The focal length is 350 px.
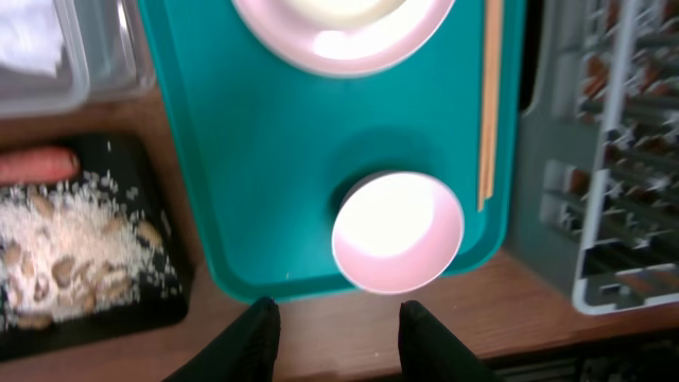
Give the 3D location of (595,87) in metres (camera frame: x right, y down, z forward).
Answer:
(0.242, -0.099, 0.323)

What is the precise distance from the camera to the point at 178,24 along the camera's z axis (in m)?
0.27

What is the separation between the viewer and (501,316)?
42.0 cm

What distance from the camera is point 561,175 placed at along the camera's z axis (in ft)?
0.94

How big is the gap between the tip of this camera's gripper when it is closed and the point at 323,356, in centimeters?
35.1

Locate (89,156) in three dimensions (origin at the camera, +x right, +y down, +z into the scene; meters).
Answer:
(-0.216, -0.030, 0.294)

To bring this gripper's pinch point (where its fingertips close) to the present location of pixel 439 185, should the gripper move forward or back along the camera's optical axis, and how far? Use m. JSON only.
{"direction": "forward", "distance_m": 0.195}

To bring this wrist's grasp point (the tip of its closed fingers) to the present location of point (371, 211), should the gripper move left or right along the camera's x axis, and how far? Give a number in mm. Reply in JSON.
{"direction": "right", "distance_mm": 30}

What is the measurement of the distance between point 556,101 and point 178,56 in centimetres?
30.8

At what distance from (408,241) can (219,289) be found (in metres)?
0.20

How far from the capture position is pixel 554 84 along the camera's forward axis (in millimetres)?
274

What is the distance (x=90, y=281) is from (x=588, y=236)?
44.1 cm

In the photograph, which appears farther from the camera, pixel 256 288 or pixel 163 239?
pixel 256 288

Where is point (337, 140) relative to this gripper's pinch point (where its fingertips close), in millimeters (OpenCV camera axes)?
(-2, -81, 222)

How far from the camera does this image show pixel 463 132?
12.93 inches

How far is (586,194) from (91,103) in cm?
41.3

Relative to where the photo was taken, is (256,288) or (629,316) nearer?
(256,288)

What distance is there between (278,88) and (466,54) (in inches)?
6.61

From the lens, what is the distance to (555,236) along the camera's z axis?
0.30 m

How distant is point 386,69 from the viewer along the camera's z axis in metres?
0.30

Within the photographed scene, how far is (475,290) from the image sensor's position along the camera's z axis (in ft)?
1.32

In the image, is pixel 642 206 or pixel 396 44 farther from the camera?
pixel 642 206

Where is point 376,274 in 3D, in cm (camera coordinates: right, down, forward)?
(3.4, 7.9, 33.0)

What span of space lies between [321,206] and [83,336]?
0.26 meters

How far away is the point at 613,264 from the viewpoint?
34.4 centimetres

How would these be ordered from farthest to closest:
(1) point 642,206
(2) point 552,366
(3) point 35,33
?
(2) point 552,366
(1) point 642,206
(3) point 35,33

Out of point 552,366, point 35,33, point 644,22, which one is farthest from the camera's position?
point 552,366
